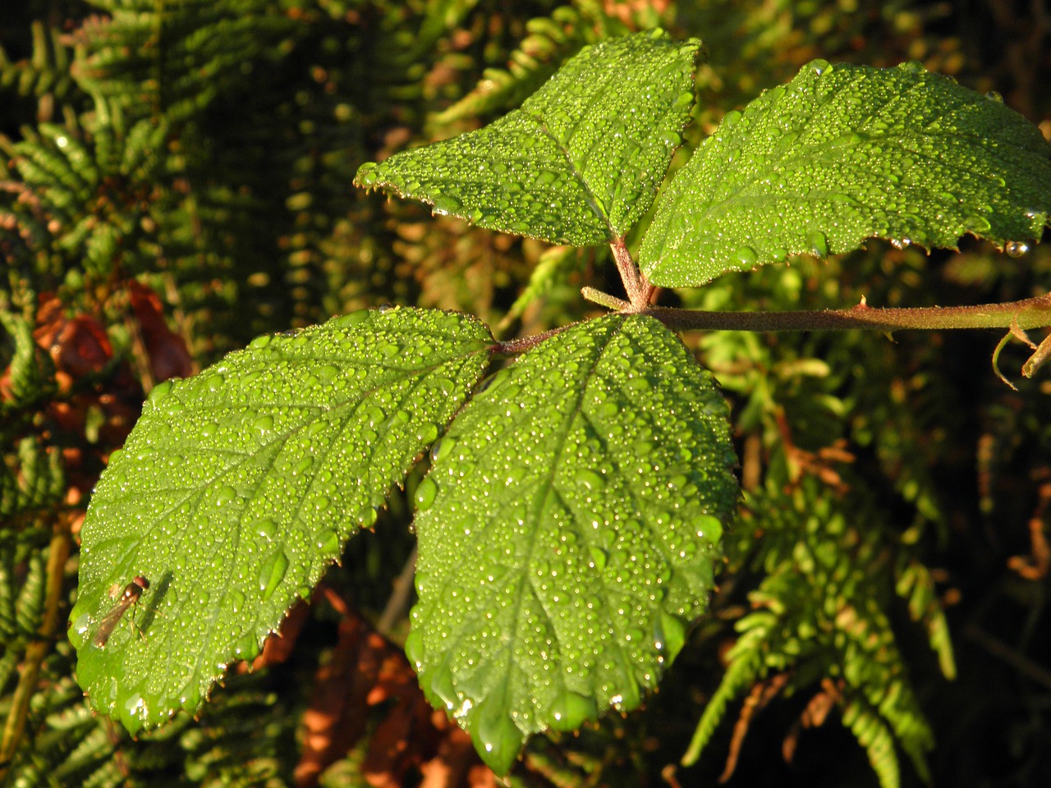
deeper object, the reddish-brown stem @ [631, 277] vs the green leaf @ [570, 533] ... The reddish-brown stem.
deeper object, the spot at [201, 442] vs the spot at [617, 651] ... The spot at [201, 442].
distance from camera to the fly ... 5.6 in.
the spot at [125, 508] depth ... 5.8 in.
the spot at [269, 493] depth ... 5.6 in.
